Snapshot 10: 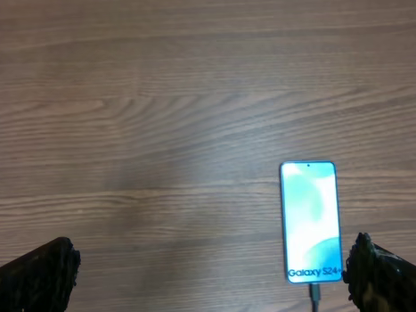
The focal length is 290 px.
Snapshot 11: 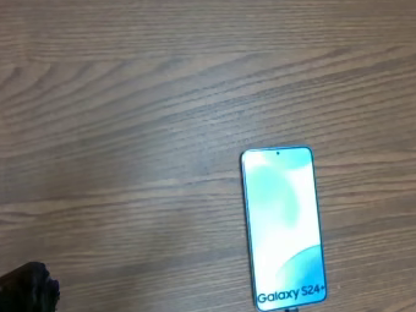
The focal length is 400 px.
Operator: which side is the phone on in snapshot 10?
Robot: Right.
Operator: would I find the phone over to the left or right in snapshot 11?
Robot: Right.
